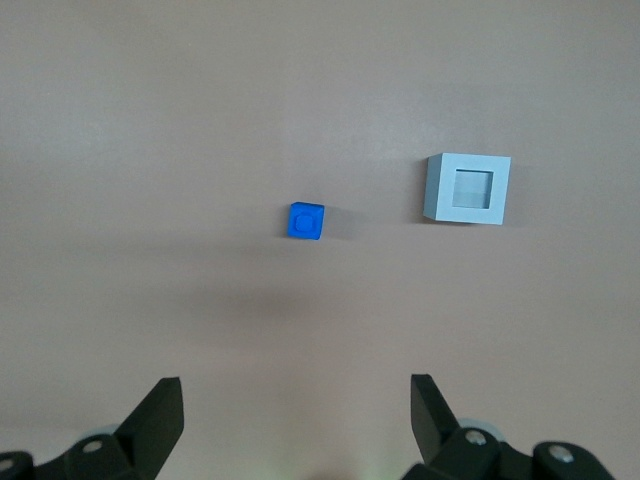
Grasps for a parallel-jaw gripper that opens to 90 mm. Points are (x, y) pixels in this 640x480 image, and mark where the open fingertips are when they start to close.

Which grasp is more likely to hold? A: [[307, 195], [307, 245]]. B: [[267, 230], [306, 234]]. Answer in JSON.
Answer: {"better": "A", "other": "finger_hits_object"}

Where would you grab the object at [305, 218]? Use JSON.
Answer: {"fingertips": [[283, 217], [329, 223]]}

